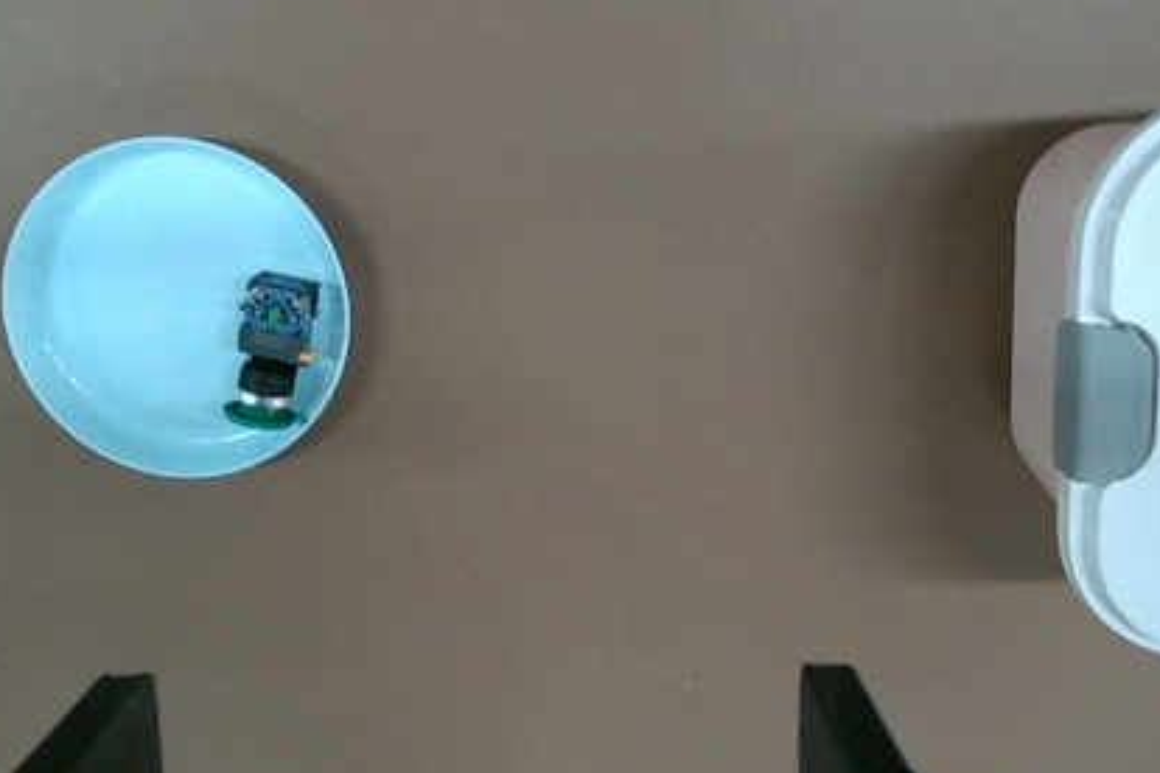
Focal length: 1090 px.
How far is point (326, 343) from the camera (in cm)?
57.4
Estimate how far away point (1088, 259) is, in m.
0.414
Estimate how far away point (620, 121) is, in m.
0.556
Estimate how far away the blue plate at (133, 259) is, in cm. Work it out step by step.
Actual span ≈ 18.3 cm
Edges: (4, 308), (348, 308)
Span in pixels = 348 − 4 = 344 px
Distance from the camera = focal length × actual span / span in pixels = 1090 × 18.3 / 344 = 58.0 cm
